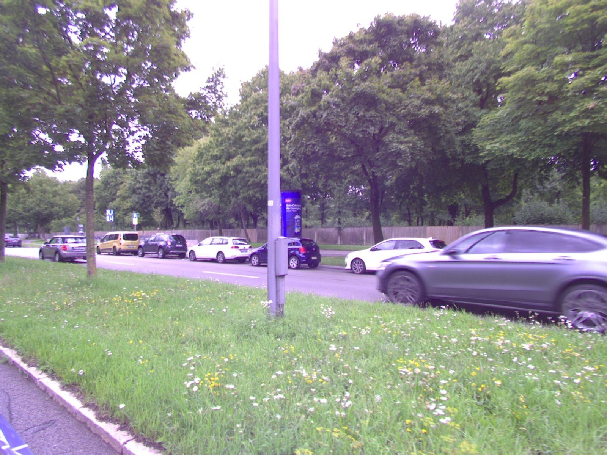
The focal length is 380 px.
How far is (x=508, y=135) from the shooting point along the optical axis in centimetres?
1390

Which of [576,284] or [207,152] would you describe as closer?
[576,284]

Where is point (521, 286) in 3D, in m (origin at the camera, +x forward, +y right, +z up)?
(6.24, 3.50, -0.93)

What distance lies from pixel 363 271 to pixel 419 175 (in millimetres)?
11558

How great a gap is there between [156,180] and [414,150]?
6027cm

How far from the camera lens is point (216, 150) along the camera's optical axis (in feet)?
88.4

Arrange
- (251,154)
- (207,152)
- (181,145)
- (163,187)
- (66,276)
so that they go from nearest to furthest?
(181,145), (66,276), (251,154), (207,152), (163,187)

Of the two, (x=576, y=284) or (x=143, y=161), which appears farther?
(x=143, y=161)

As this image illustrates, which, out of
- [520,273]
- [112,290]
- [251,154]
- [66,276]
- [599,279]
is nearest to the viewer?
[599,279]

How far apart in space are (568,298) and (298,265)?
1203 cm

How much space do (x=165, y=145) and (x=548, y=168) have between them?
2083cm

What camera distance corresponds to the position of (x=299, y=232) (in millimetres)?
22070

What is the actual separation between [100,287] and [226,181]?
21.1m

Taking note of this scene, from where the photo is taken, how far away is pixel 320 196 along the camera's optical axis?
3310 centimetres

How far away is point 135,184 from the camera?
66150 mm

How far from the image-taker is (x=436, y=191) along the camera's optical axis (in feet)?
75.3

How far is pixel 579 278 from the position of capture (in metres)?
5.73

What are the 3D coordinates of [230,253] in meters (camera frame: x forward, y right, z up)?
(20.35, -3.98, -1.34)

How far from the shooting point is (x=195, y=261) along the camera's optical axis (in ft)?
72.9

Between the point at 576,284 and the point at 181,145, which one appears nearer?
the point at 576,284

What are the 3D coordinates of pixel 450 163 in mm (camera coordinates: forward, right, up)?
(19155, 7294, 3081)

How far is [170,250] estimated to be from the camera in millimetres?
24519

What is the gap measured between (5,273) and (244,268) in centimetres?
907
